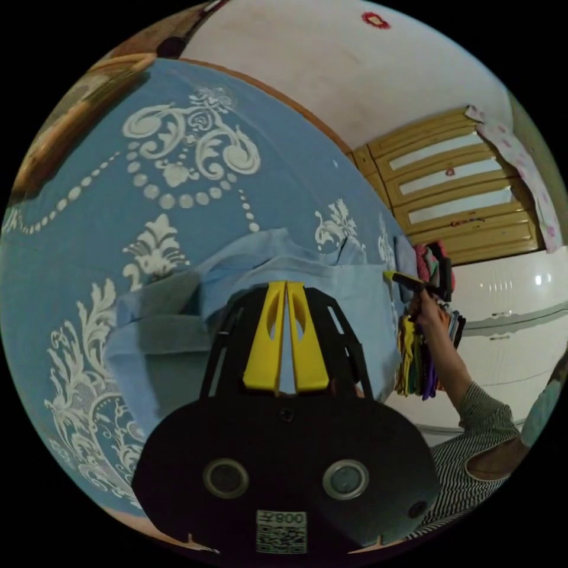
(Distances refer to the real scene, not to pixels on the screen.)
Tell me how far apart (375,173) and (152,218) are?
2.44m

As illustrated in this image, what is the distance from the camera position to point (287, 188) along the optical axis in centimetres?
27.3

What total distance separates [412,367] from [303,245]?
805mm

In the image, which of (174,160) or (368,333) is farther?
(368,333)

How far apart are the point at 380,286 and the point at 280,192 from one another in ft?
1.40

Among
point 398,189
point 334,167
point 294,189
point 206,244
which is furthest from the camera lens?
point 398,189

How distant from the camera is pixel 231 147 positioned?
20.2 centimetres

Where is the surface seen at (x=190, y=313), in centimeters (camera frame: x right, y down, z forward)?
(-10.1, 2.5, 15.9)

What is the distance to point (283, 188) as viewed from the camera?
0.27 metres

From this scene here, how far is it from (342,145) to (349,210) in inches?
91.83

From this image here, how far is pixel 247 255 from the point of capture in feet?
0.67

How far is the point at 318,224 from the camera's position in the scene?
0.32 m

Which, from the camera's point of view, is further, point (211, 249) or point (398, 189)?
point (398, 189)

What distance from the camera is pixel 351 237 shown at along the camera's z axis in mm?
389

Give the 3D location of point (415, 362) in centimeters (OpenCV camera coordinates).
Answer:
(61.8, 35.1, 60.6)

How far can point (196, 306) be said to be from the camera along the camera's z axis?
0.16m

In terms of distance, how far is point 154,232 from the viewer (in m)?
0.14

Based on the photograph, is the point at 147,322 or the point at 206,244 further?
the point at 206,244

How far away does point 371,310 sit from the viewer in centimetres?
43.6

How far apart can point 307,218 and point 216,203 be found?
17.6 cm

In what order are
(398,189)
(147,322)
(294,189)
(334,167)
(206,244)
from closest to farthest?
(147,322) → (206,244) → (294,189) → (334,167) → (398,189)

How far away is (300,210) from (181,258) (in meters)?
0.23

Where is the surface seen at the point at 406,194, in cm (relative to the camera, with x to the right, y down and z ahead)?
(135.3, -107.2, 139.7)
